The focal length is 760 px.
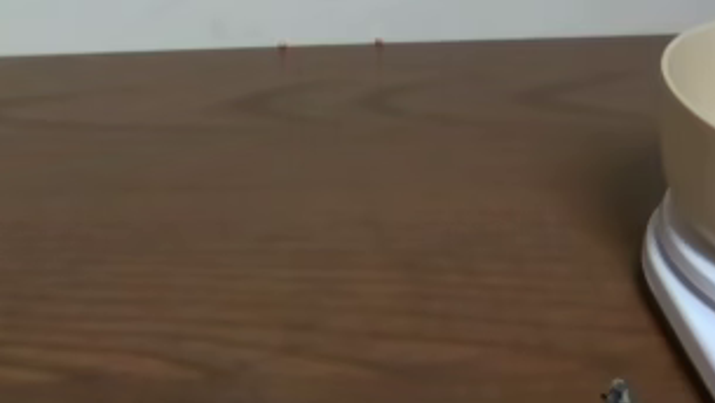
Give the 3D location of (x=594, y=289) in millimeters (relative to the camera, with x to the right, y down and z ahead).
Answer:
(108, 40, 365)

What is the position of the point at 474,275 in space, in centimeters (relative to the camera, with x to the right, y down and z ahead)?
(5.4, 3.5, 37.1)

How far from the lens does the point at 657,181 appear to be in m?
0.445

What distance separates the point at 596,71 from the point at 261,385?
37.2 cm

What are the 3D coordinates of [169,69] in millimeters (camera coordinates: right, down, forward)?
(-143, -100, 564)

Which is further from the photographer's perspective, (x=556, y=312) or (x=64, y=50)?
(x=64, y=50)

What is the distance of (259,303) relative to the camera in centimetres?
34.9

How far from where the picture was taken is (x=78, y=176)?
0.434m

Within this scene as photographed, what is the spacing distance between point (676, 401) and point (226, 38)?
16.50 inches

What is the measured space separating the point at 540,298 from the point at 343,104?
215 mm

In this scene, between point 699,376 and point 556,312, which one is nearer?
point 699,376

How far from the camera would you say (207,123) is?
493 mm

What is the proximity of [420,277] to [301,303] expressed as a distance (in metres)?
0.059

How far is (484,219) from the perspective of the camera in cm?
41.0

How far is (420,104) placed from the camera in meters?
0.519

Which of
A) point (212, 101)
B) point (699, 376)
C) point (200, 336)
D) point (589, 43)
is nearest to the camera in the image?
point (699, 376)

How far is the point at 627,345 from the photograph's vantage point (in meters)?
0.335

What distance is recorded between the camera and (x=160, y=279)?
361 mm

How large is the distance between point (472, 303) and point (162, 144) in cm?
22.3

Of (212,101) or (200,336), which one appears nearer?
(200,336)

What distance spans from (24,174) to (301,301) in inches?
7.90

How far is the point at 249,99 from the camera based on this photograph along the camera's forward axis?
1.717 feet

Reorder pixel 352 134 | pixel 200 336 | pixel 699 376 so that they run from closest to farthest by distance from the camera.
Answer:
pixel 699 376 < pixel 200 336 < pixel 352 134
